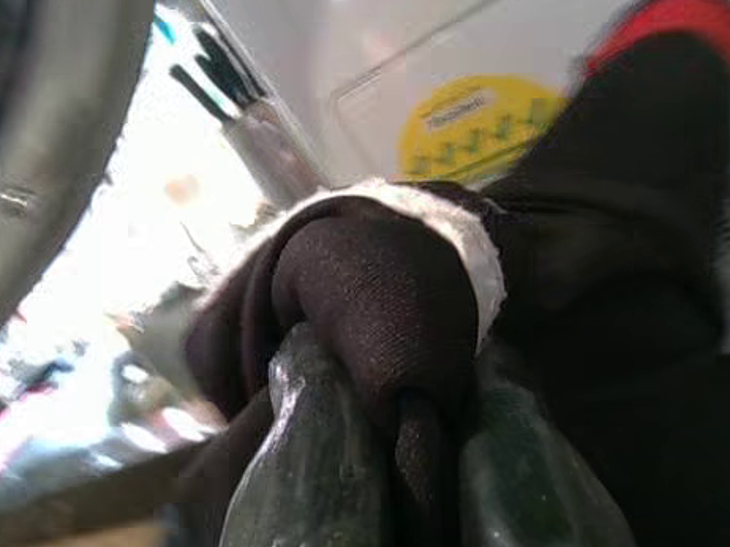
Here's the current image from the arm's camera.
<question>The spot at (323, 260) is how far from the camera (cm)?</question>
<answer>I'd say 8.1 centimeters.</answer>
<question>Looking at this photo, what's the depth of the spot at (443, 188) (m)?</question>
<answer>It's 0.099 meters away.</answer>
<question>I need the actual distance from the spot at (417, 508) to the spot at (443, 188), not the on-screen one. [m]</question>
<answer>About 0.051 meters.</answer>
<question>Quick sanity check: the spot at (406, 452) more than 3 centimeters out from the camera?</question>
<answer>yes</answer>
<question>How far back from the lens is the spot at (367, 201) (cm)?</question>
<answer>That's 8.9 centimeters.</answer>
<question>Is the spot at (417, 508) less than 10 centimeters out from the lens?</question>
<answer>yes</answer>
